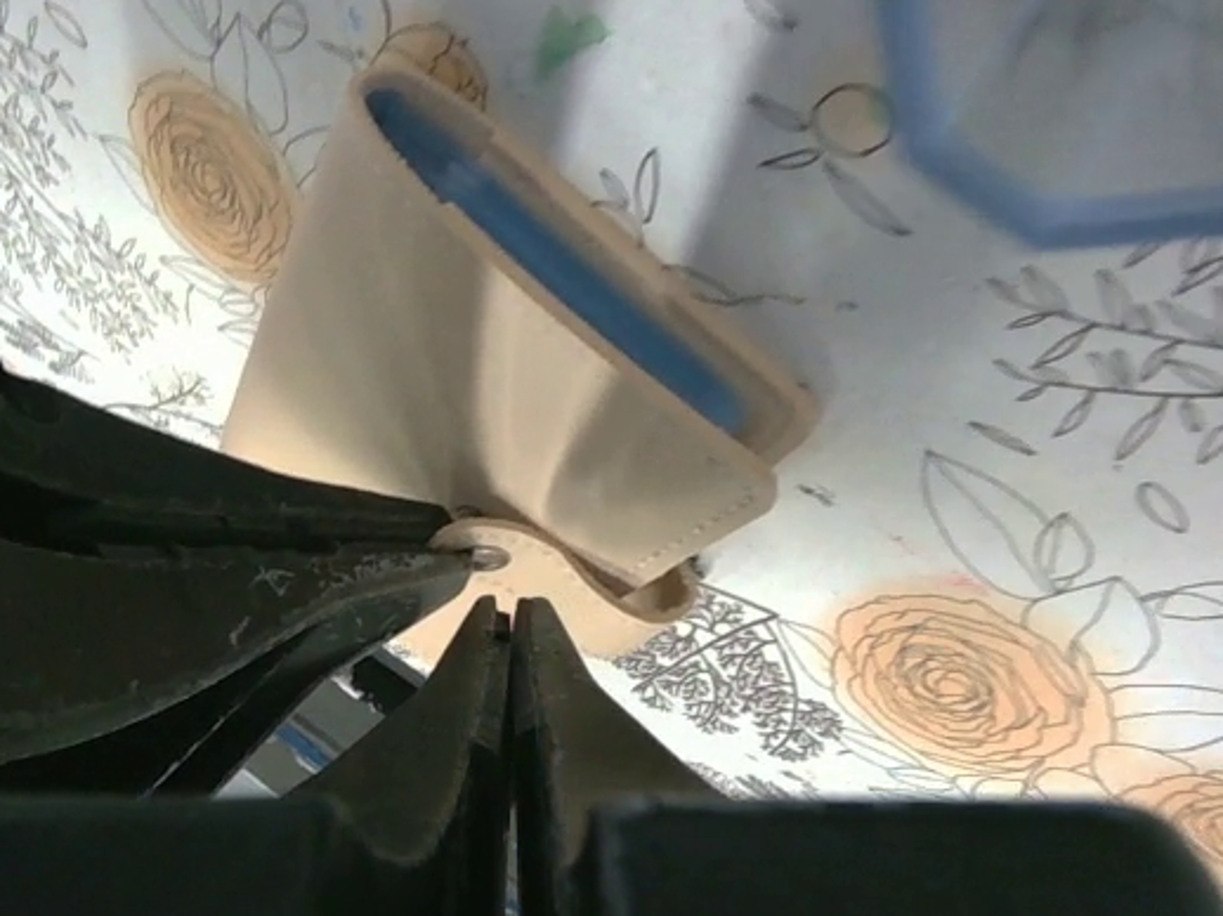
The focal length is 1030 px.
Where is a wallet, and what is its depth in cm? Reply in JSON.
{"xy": [499, 374], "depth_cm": 14.0}
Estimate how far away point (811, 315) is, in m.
0.127
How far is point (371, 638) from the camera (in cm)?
16.1
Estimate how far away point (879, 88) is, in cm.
10.5
